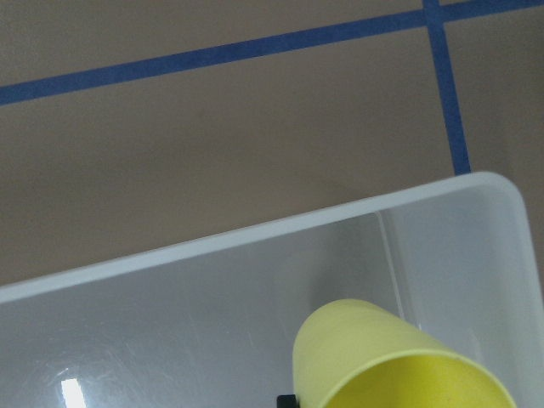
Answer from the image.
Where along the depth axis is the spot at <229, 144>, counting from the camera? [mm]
222 mm
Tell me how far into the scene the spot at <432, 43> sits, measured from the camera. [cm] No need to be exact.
23 cm
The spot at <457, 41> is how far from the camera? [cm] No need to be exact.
23 cm
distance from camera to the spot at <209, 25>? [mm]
219 mm
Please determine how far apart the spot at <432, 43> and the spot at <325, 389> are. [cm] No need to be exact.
20 cm
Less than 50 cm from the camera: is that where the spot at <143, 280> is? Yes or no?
yes
